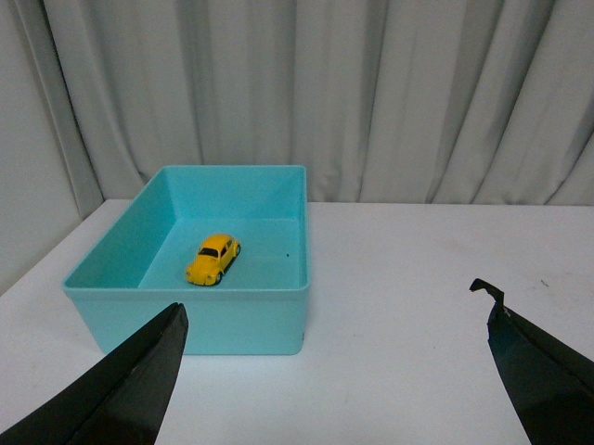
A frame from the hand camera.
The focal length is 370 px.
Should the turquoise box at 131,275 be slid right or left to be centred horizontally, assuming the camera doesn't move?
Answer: Right.
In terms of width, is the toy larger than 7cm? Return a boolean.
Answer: False
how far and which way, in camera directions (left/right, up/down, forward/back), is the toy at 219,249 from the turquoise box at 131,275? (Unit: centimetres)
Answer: 11.2cm to the right, then 3.3cm up, then 1.3cm forward.
